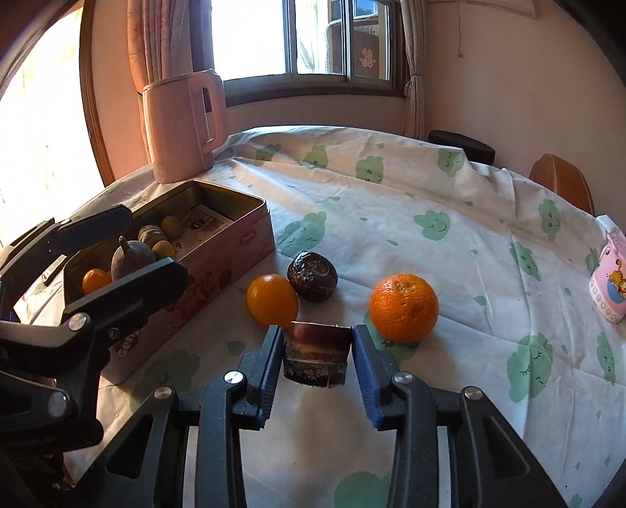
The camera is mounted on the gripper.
The cloud-print tablecloth near (450, 188) and the big orange near (404, 308): distance, in centimetres? -> 23.6 centimetres.
What's the depth to the big orange near (404, 308), in centimetres? -> 13.0 centimetres.
Is the cloud-print tablecloth near (450, 188) less than 40 centimetres from the camera? -> Yes.
ok so the spot at pixel (261, 303) and the pink tin box near (219, 262), which one is further away from the camera in this shot -> The pink tin box near (219, 262).
